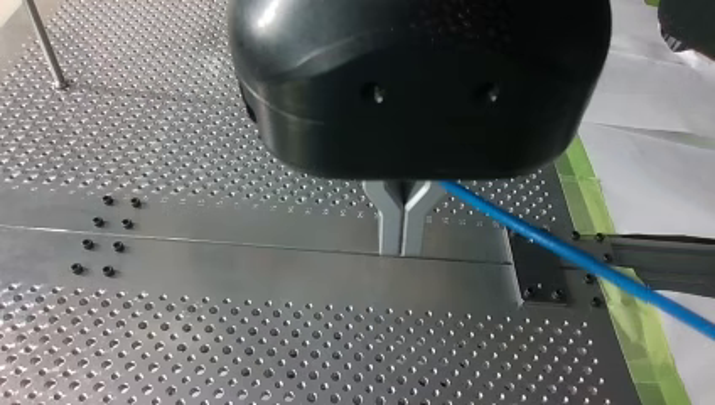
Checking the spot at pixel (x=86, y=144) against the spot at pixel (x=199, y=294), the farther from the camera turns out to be the spot at pixel (x=86, y=144).
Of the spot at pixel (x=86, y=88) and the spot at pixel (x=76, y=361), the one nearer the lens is the spot at pixel (x=76, y=361).
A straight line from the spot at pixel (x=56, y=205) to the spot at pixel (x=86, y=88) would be 205 millimeters long.
